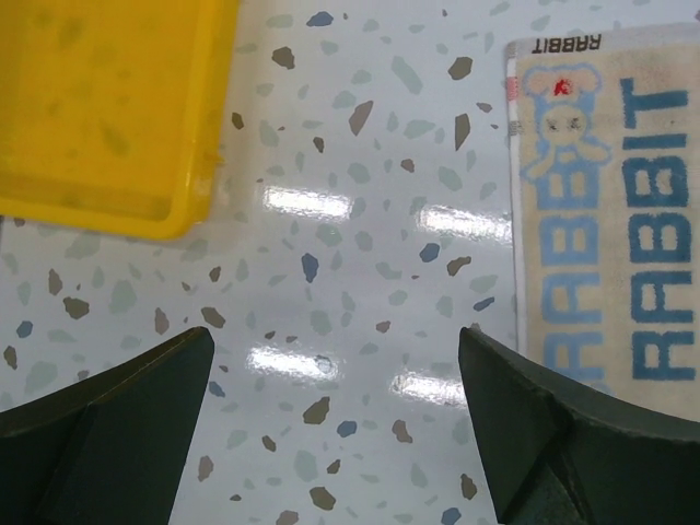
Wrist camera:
I want to know how far pixel column 385, row 226 is from the camera. A rough figure will do. Write numbers in words.
=> Twelve inches.
Tell me how far it is between pixel column 454, row 223 and pixel column 237, row 106. A rough figure will do. Write numbers in words.
=> Seven inches.
What's the z-distance of pixel column 275, row 176 from the camera? A rough figure will do. Write numbers in words.
=> Thirteen inches.
what depth is pixel column 599, row 240 at
A rough figure will do. Write numbers in words.
=> Twelve inches.
Work out how far pixel column 552, row 350 is from the camera's viewpoint. A rough figure will do. Write numbers in words.
=> Twelve inches.
From where this photo was taken, how far away is pixel column 454, row 223? A rough figure will do. Write numbers in words.
=> Twelve inches.
What distance separates pixel column 489, row 314 from the camera? A rough figure will do. Write numbers in words.
=> Twelve inches.
Depth reading at pixel column 237, row 106? A rough figure will do. Write numbers in words.
=> Thirteen inches.
